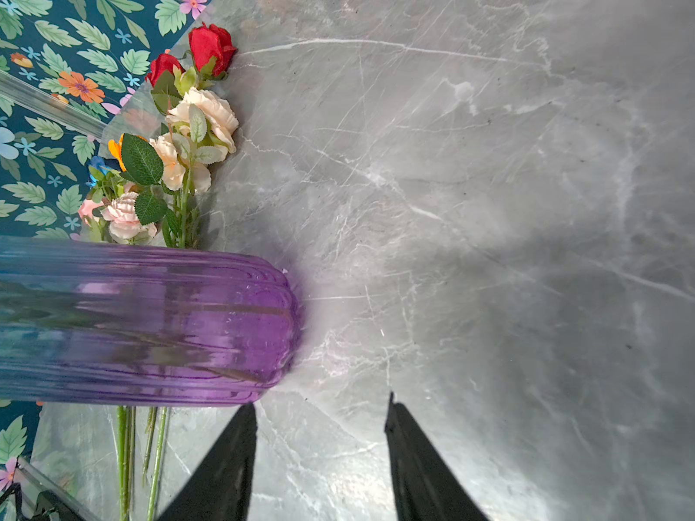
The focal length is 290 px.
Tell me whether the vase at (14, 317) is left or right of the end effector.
left
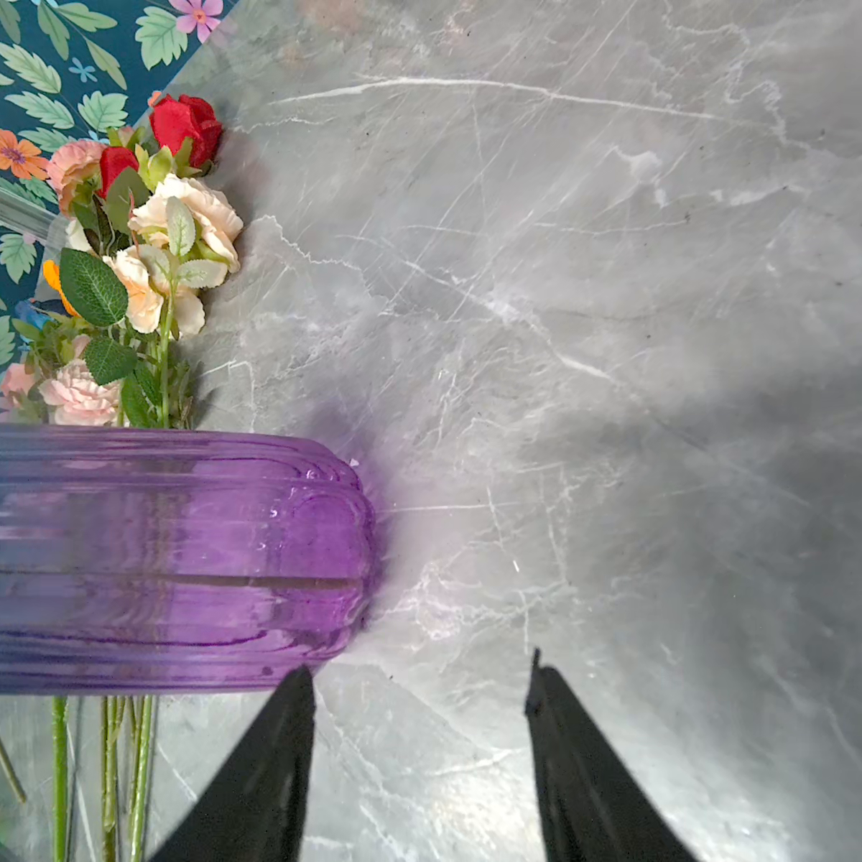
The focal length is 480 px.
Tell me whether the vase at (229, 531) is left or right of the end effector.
left
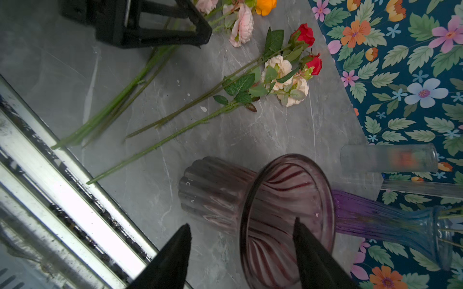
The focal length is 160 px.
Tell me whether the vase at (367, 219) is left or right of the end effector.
right
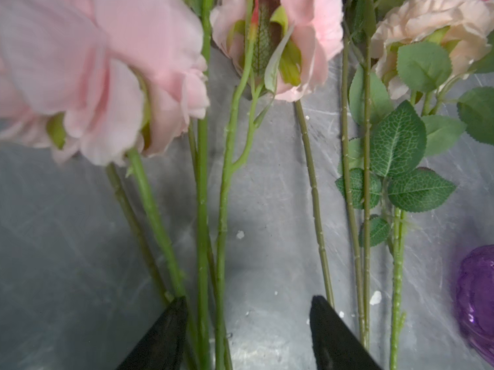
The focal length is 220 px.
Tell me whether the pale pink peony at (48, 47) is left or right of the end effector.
left
